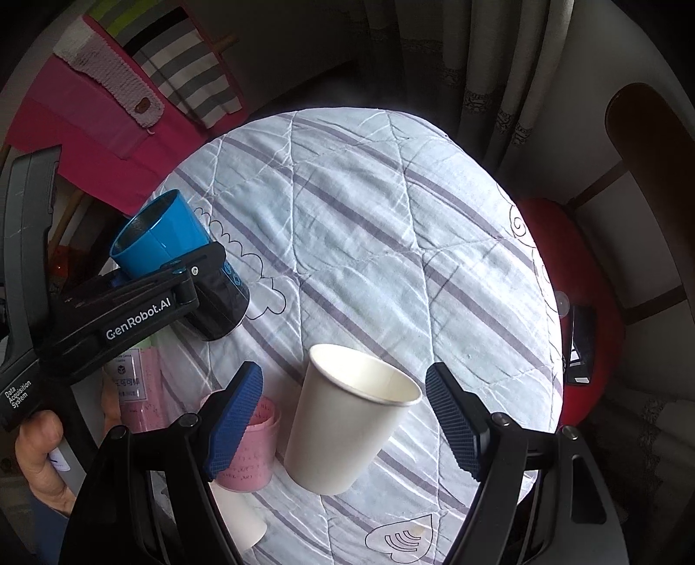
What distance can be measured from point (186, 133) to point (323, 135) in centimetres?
83.2

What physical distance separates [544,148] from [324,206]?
2.025 ft

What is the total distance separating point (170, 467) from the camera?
0.051 m

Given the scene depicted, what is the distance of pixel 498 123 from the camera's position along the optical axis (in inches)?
18.68

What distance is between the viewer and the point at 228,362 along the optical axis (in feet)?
0.718

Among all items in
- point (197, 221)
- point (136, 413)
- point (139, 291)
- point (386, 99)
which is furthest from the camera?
point (386, 99)

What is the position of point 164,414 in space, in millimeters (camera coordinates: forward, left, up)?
(217, 189, -125)

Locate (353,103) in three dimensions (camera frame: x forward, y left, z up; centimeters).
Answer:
(96.7, -5.1, 86.4)

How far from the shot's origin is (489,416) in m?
0.074

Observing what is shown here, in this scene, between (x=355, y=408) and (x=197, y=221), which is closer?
(x=355, y=408)

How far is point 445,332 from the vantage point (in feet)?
0.587

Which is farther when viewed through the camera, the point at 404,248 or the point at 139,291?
the point at 404,248

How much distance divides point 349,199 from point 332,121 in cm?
9.8

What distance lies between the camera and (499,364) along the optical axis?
166 mm

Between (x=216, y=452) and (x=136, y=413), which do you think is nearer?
(x=216, y=452)

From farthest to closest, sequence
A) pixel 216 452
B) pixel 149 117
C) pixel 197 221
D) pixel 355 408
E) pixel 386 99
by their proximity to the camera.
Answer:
pixel 386 99
pixel 149 117
pixel 197 221
pixel 355 408
pixel 216 452

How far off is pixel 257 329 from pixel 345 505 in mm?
171

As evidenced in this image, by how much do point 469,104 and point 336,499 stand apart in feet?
2.625

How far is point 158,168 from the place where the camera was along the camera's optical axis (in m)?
0.736

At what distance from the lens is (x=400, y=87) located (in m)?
0.791

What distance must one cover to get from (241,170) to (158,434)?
0.839 ft

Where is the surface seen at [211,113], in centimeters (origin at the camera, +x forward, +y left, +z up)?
(67.2, 44.5, 62.5)

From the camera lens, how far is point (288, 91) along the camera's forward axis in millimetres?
1056
